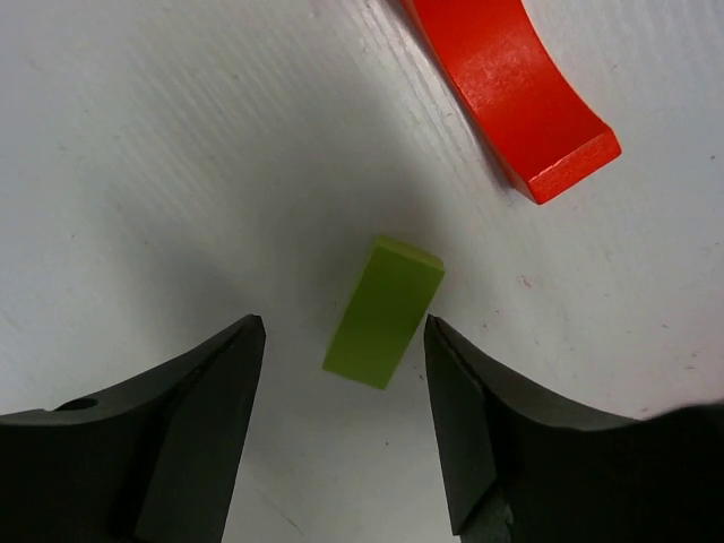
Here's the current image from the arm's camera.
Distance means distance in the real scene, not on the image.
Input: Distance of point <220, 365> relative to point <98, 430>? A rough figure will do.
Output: 5 cm
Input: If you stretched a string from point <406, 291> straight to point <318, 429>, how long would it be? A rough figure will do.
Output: 8 cm
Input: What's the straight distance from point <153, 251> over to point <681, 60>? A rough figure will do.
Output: 18 cm
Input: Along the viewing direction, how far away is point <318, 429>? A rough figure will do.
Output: 18 cm
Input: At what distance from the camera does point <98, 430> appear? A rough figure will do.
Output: 6 cm
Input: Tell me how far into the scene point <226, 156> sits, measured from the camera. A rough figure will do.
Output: 14 cm
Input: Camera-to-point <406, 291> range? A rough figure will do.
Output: 14 cm
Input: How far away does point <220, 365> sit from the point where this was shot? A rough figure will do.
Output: 10 cm
